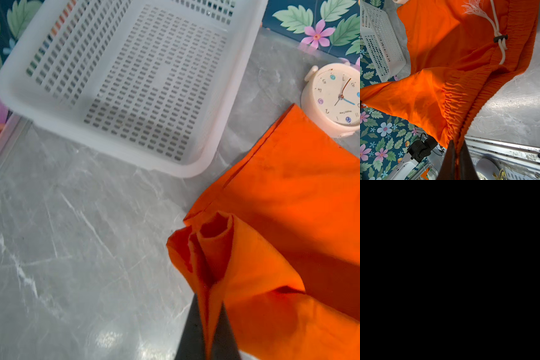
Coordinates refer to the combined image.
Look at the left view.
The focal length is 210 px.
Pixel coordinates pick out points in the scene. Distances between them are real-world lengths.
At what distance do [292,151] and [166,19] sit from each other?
0.335 metres

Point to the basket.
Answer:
(114, 143)

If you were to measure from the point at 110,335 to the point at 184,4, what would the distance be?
0.532 meters

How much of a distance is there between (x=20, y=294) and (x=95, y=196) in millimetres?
154

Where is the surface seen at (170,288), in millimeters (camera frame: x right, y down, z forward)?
(-12, 150, 317)

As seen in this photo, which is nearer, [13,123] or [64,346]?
[64,346]

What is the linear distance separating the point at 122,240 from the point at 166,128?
0.184 meters

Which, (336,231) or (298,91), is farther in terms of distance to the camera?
(298,91)

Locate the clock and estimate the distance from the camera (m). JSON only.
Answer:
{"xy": [339, 98], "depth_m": 0.351}

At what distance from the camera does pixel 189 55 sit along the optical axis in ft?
1.318

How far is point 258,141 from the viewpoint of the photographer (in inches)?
14.56

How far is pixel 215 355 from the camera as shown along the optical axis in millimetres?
59

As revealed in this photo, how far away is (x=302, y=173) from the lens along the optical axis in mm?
344

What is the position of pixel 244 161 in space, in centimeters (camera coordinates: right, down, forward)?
(11.3, -3.0, 35.5)

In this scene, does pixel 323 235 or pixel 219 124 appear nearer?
pixel 219 124

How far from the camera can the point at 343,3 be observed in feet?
1.134

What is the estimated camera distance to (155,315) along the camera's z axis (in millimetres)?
310

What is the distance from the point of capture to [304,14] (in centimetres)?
38.7

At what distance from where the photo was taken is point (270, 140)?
0.363 metres
